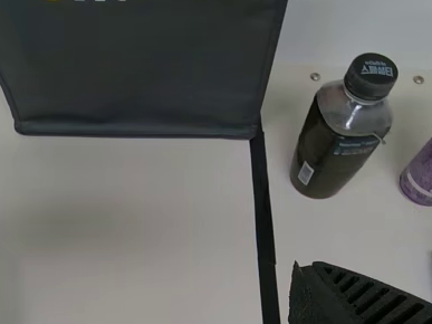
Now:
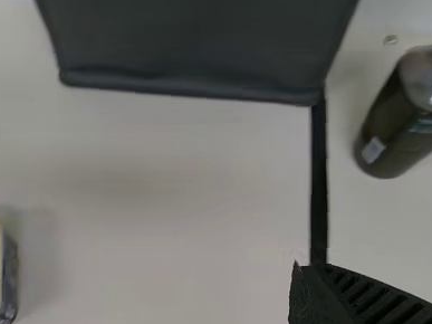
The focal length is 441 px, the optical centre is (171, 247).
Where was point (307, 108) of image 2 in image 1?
[246, 141]
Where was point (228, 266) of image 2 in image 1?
[184, 290]
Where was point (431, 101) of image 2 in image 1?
[346, 126]
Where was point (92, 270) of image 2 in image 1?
[55, 305]
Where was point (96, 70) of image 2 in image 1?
[49, 119]
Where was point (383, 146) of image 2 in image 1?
[313, 170]
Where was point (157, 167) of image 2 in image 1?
[112, 203]
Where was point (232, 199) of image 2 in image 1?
[184, 227]
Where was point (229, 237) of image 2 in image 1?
[184, 263]
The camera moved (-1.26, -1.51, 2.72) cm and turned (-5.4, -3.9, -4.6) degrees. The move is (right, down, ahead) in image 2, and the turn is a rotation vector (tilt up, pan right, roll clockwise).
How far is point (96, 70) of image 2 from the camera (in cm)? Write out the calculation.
Same point in image 1: (49, 119)
Lens distortion: small
Without the rotation = (49, 119) rotated by (5.4, 3.9, 4.6) degrees = (90, 67)
Parallax in x = 90 - 96 = -6 px, too small to triangulate
Estimated depth: about 48.7 cm
